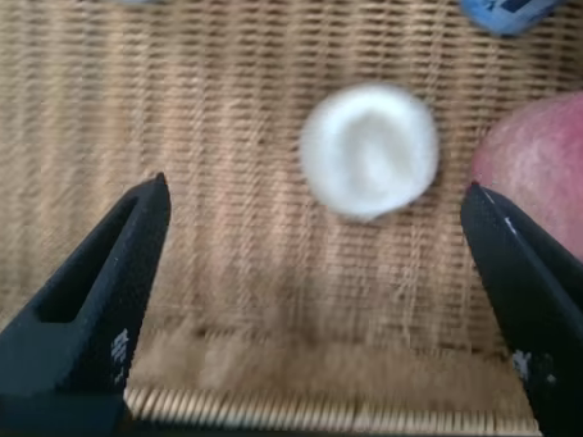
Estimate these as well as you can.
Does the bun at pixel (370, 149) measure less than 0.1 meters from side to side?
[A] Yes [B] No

[A]

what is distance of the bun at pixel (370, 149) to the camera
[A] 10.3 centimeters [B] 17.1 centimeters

[B]

